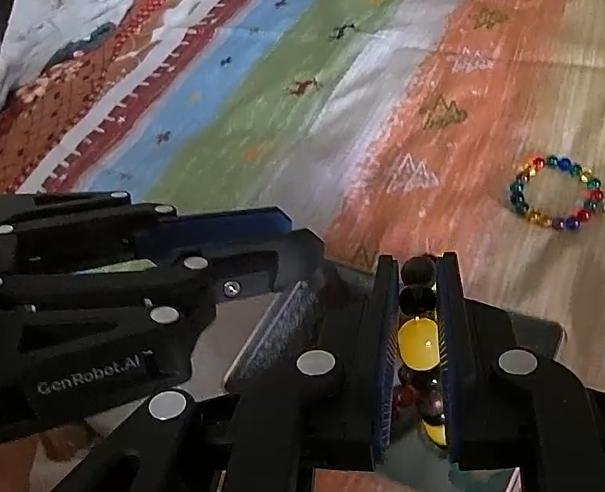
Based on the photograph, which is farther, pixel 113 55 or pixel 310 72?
pixel 113 55

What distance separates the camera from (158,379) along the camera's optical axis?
0.102m

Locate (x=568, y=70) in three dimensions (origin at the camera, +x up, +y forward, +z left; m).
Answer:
(0.142, 0.331, -0.216)

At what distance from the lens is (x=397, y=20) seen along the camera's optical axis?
0.446 metres

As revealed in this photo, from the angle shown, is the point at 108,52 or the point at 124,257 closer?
the point at 124,257

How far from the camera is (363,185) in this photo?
34.8 centimetres

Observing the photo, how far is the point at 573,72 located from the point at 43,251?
38.6cm

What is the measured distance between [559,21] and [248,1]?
1.320 feet

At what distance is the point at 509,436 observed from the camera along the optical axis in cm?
6.5

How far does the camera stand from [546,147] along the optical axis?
30.7 centimetres

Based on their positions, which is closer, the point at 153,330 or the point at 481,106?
the point at 153,330

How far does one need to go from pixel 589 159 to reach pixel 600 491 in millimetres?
304

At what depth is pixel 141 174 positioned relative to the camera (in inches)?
17.77

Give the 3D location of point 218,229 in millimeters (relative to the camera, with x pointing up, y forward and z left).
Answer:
(5, 173, 31)

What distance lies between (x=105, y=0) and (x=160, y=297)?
814mm

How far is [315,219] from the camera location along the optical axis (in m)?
0.346

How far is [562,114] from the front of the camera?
0.314 m

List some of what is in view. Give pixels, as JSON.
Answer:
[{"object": "yellow-and-dark bead bracelet", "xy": [419, 342]}]
